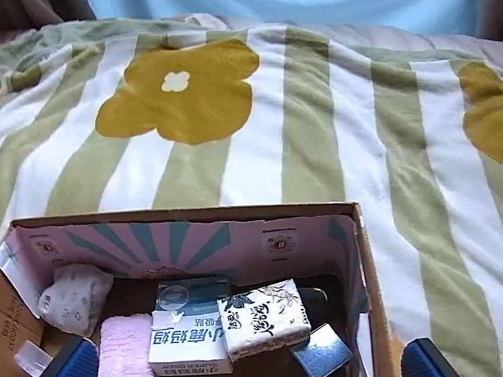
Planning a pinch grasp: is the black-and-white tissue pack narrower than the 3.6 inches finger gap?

yes

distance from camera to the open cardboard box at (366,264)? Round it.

9 inches

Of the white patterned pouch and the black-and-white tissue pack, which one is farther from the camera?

the white patterned pouch

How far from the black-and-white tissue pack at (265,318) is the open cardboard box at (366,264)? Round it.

3 inches

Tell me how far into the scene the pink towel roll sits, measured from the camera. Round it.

11 inches

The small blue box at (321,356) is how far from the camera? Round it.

10 inches

